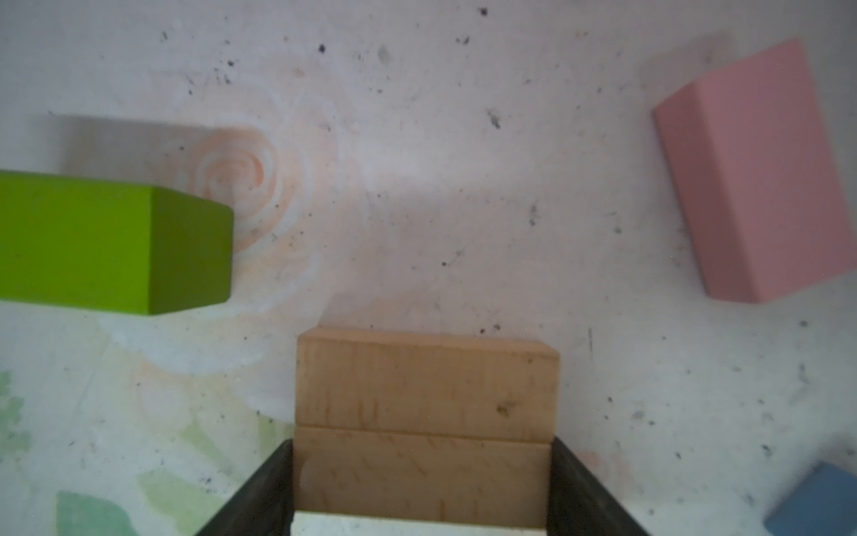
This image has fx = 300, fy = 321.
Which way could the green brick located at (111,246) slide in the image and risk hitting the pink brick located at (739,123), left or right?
right
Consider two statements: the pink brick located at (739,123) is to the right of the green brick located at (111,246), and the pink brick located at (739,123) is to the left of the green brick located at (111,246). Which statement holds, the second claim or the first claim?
the first claim
